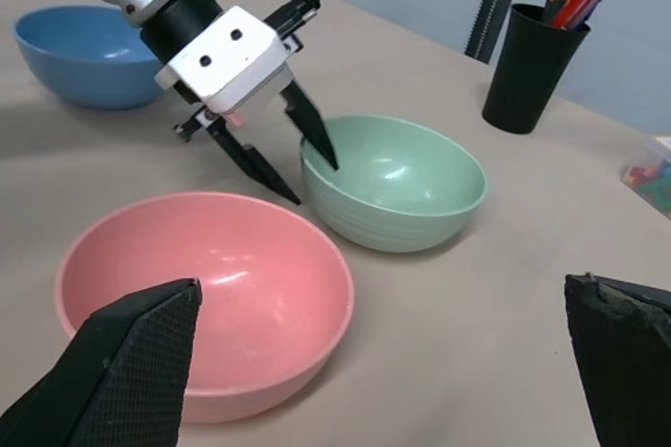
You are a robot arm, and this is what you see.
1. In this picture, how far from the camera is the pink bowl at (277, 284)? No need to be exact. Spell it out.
Thirty centimetres.
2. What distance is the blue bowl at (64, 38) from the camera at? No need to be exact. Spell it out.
Forty-six centimetres.
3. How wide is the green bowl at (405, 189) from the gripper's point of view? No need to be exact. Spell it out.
Twelve centimetres.
